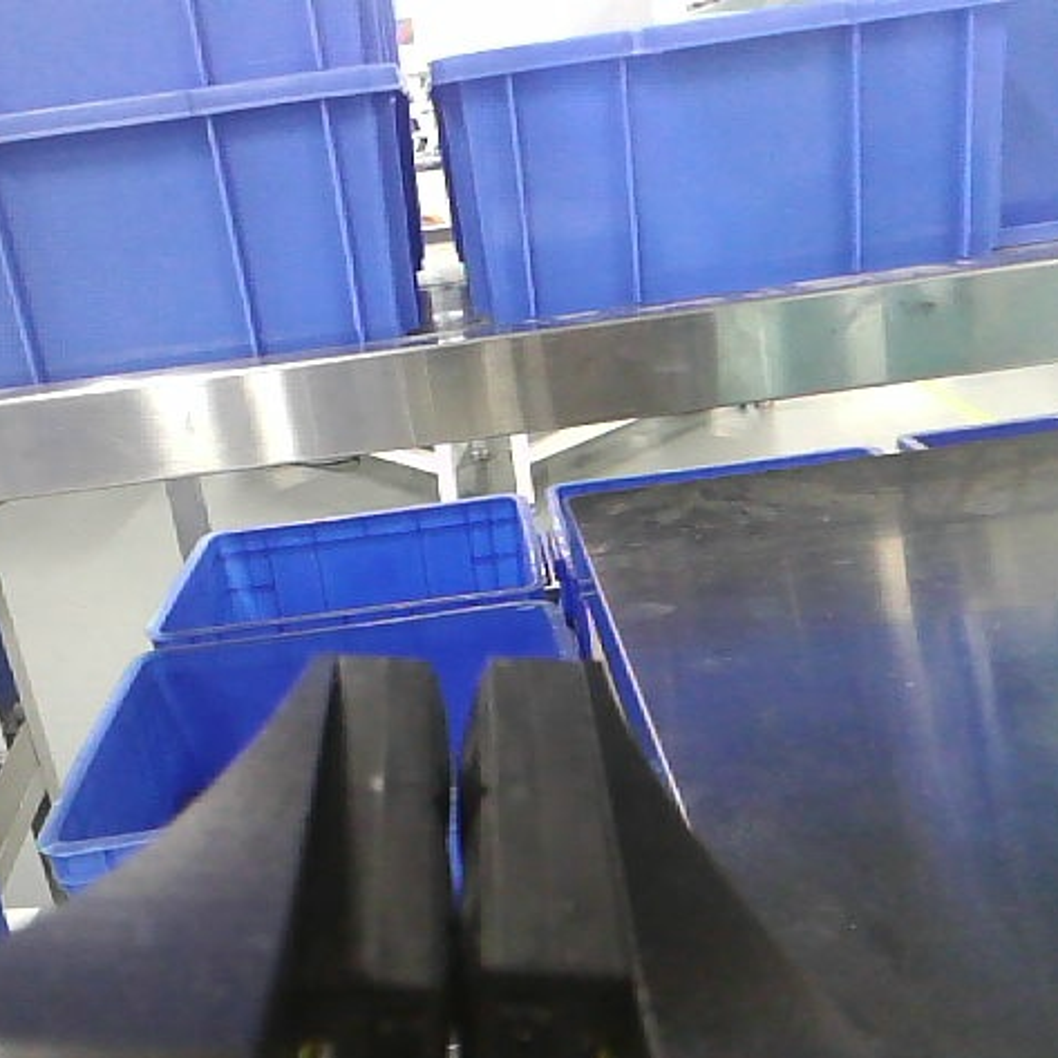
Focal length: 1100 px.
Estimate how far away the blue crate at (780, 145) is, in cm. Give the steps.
Actual size ≈ 32.2 cm
Opposite edges: (453, 192), (998, 115)
Apparent size = √((998 - 453)² + (192 - 115)²) = 550 px
Depth = focal length · actual size / apparent size = 1100 · 32.2 / 550 = 64.4 cm
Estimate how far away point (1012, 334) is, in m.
0.624
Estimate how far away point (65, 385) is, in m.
0.651
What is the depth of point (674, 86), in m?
0.643
